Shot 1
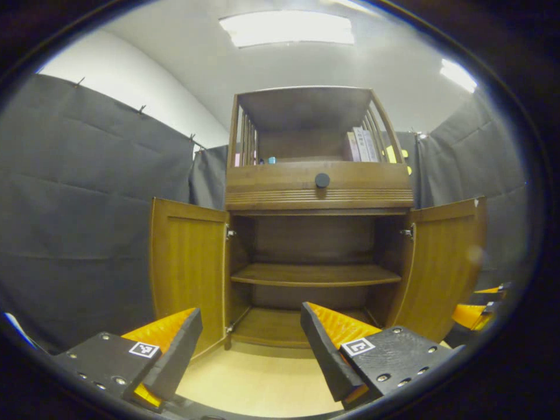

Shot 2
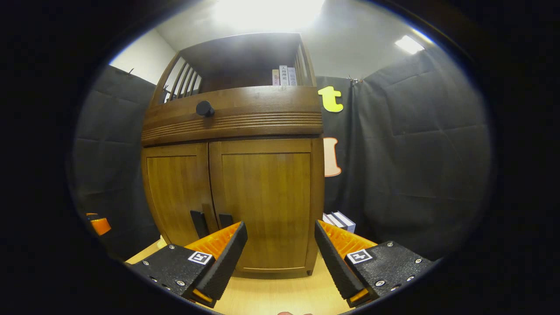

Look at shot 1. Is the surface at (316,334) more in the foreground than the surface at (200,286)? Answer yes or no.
Yes
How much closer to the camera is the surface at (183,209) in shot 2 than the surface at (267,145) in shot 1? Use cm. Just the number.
50.0
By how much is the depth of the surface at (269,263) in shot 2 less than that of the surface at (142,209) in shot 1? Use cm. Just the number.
67.9
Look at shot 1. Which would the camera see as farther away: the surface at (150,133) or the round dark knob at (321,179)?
surface at (150,133)
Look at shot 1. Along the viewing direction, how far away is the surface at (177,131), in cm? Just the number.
141.1
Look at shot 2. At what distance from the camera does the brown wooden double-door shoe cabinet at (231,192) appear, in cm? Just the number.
31.6
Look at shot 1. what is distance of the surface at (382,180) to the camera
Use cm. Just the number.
40.4
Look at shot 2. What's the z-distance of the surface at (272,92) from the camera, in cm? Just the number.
31.8
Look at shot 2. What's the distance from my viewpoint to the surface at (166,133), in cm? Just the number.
29.8
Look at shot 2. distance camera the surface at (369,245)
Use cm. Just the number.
7.1
